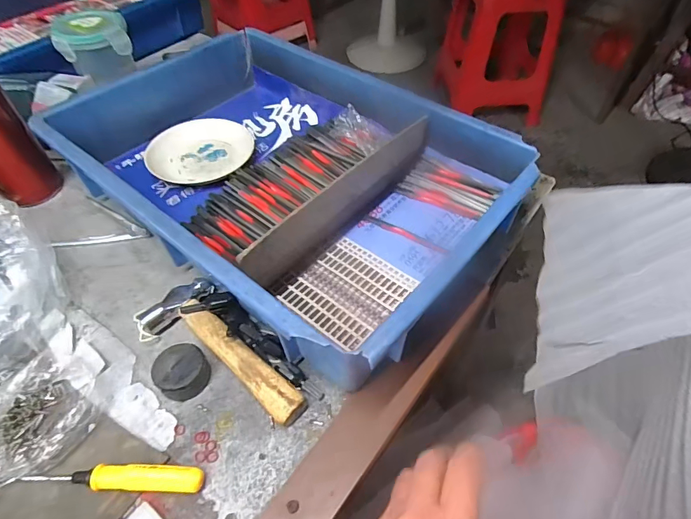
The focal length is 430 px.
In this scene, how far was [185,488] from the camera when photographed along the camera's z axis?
0.901 feet

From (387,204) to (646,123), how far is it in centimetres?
180.4

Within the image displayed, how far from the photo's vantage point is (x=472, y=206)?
17.34 inches

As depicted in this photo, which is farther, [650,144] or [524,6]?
[650,144]

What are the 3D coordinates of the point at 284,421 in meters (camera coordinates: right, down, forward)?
(-0.042, 0.113, 0.302)

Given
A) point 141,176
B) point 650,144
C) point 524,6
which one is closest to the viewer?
point 141,176

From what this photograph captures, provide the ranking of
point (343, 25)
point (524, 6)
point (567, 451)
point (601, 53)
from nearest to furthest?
point (567, 451) < point (524, 6) < point (601, 53) < point (343, 25)

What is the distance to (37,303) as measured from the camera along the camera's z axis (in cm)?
37.7

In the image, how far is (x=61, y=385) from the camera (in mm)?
335

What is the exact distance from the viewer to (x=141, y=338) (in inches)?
14.27

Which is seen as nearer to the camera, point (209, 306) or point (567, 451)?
point (209, 306)

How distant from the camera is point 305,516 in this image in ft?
0.899

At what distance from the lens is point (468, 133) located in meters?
0.429

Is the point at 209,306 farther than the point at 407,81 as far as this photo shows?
No

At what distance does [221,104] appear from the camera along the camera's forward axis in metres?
0.585

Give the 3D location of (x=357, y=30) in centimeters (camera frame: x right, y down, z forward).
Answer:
(6.2, -116.7, 218.3)

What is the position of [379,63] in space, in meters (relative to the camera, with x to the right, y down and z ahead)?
(0.161, -0.918, 2.003)

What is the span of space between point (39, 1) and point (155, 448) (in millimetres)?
864

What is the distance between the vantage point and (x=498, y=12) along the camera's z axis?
4.499ft

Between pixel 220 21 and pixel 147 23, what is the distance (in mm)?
1511

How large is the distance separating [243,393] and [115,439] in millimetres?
91

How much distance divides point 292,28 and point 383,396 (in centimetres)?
195.0

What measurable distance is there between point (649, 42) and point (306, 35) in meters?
1.433
